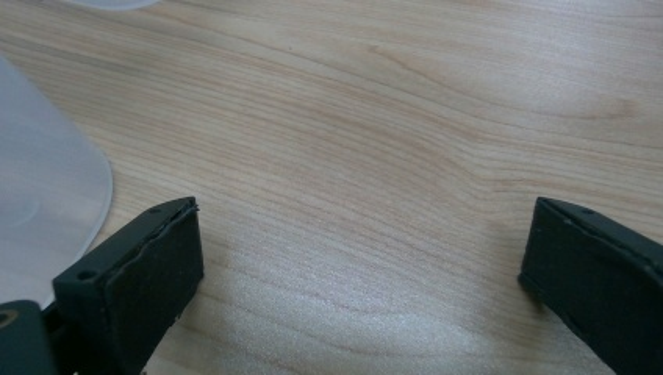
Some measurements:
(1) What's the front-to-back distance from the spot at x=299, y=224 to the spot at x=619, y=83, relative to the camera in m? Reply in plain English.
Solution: That's about 0.027m.
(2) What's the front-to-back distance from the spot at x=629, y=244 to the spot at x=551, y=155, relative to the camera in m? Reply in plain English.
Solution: That's about 0.054m.
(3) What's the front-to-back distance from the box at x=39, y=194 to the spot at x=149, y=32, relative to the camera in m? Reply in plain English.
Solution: That's about 0.039m.
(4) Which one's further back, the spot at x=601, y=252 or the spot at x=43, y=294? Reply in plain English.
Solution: Farther: the spot at x=43, y=294
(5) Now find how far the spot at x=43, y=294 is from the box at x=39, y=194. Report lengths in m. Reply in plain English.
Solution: Straight line: 0.033m.
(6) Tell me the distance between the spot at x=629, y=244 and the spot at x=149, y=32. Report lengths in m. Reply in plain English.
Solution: About 0.176m apart.
